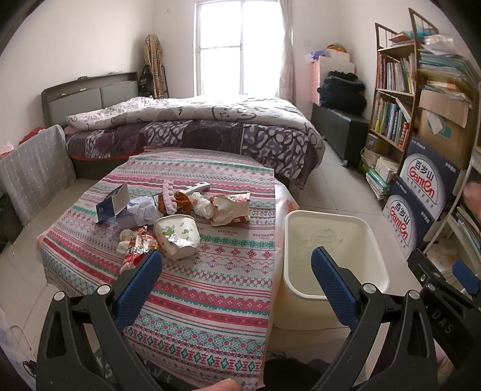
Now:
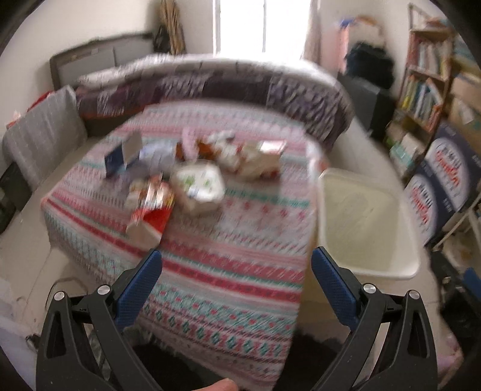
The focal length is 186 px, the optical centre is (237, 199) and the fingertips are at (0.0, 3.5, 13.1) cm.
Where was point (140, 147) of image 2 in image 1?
[127, 200]
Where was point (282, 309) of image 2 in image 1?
[252, 333]
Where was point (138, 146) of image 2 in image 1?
[126, 199]
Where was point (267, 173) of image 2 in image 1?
[237, 219]
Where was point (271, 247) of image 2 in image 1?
[241, 283]
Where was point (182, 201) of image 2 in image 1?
[164, 247]
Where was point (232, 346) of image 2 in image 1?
[211, 363]
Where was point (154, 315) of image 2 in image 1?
[146, 340]
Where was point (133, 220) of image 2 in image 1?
[125, 263]
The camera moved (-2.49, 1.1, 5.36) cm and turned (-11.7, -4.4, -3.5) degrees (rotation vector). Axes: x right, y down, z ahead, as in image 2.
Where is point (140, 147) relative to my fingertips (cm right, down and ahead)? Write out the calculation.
Match in image 1: (127, 200)
Lens distortion: too large to triangulate
Depth by eye ≈ 29.2 cm
Right of the camera ≈ -17.4 cm
Down from the camera ≈ -9.3 cm
Offset = (right, down, depth) - fingertips = (-17.4, -9.3, 29.2) - (0.0, 3.5, 13.1) = (-17.4, -12.8, 16.1) cm
Between the fingers? no
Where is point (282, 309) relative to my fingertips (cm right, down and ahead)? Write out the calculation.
Match in image 1: (252, 333)
Lens distortion: too large to triangulate
Depth by eye ≈ 18.3 cm
Right of the camera ≈ 5.2 cm
Down from the camera ≈ 12.8 cm
Offset = (right, down, depth) - fingertips = (5.2, 12.8, 18.3) - (0.0, 3.5, 13.1) = (5.2, 9.3, 5.2) cm
Between the fingers? no
